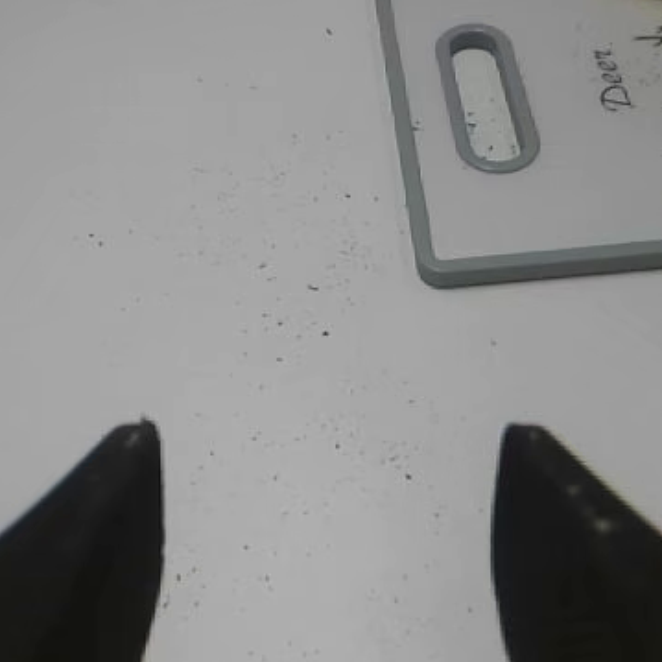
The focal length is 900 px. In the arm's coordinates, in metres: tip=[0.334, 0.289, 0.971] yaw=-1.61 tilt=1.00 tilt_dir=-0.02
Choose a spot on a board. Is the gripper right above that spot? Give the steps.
Board: at (426, 205)
Going straight down, the gripper lands: below the image
Offset right in the image ≈ 0.042 m
Offset up in the image ≈ 0.227 m
Image right, in the arm's axes = (cos(yaw), sin(yaw)) = (cos(-1.61), sin(-1.61)) = (-0.039, -0.999)
Image up, in the arm's axes = (-sin(yaw), cos(yaw)) = (0.999, -0.039)
Move = offset right × image right + offset up × image up = 0.042 × (-0.039, -0.999) + 0.227 × (0.999, -0.039) = (0.225, -0.051) m
Target = tip + move = (0.334, 0.289) + (0.225, -0.051) = (0.559, 0.238) m
Length of the move = √(0.225² + (-0.051)²) = 0.231 m
Lined up (within 0.02 m)? 0.231 ≥ 0.02, so no
